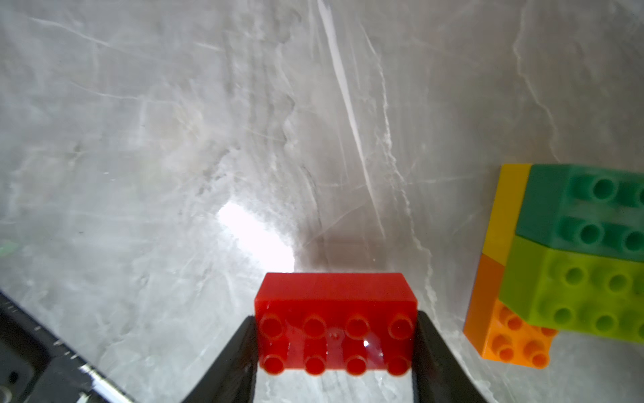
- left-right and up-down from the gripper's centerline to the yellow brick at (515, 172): 98mm to the right and 49mm up
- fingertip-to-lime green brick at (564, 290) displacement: 99mm to the right, 16mm up and 5mm forward
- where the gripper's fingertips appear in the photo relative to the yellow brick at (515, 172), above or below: below
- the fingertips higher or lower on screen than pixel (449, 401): higher
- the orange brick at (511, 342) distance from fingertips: 102mm
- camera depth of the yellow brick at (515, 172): 114mm
